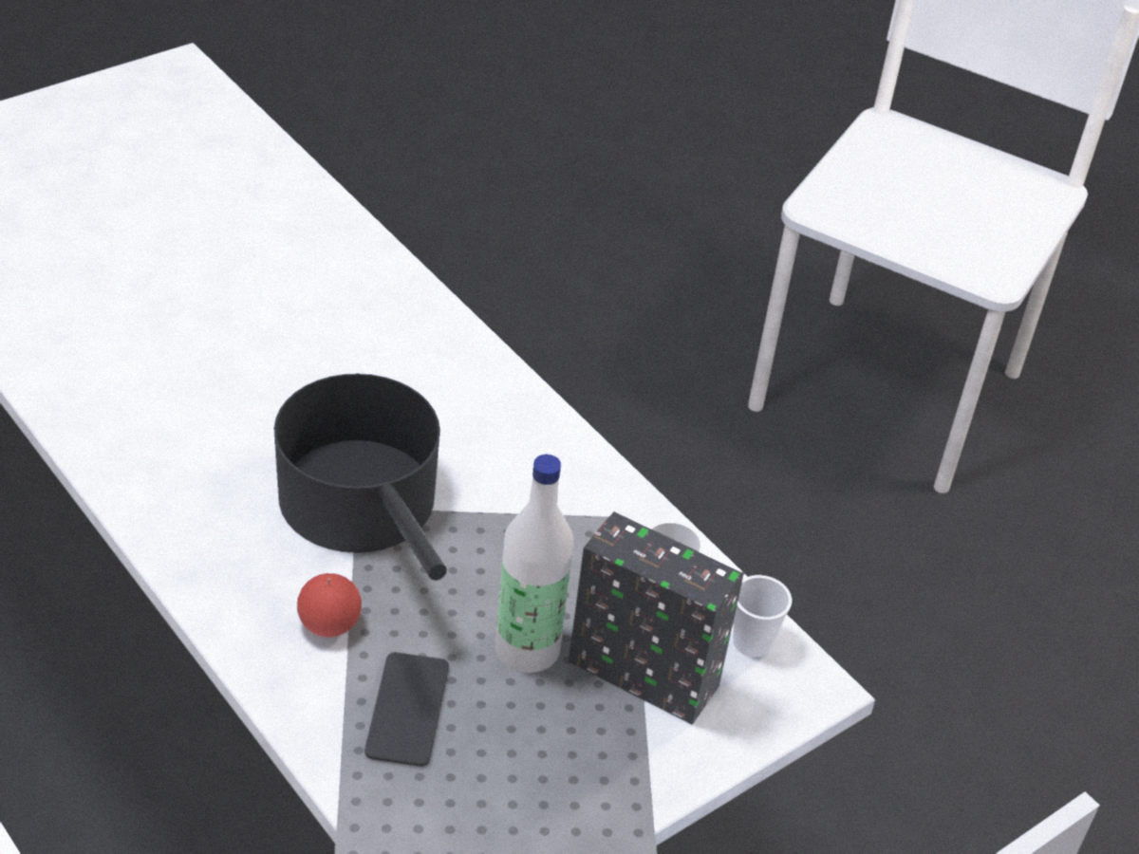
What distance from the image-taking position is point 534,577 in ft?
6.80

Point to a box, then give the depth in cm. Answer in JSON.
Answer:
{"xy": [653, 616], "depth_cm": 207.3}

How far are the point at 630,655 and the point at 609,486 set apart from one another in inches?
13.23

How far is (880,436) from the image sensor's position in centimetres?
356.2

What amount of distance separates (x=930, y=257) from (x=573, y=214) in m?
0.98

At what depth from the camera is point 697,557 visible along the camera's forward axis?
6.790 feet

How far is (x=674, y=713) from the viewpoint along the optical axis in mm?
2153

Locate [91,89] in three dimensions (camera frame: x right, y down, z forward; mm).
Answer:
(-741, -523, 2948)

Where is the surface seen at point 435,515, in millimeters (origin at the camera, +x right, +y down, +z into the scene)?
(-166, 110, 2352)

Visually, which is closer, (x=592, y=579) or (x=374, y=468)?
(x=592, y=579)

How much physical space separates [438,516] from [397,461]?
10.5 cm

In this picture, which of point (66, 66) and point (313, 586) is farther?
point (66, 66)

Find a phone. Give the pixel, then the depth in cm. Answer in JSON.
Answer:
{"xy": [407, 709], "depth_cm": 212.2}

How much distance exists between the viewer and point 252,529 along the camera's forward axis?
2310 mm

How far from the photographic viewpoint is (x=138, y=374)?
8.174 ft

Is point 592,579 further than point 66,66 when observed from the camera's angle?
No

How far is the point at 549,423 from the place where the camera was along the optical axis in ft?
8.17

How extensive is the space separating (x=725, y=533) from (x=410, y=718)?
1320mm

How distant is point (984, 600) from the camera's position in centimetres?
328.3
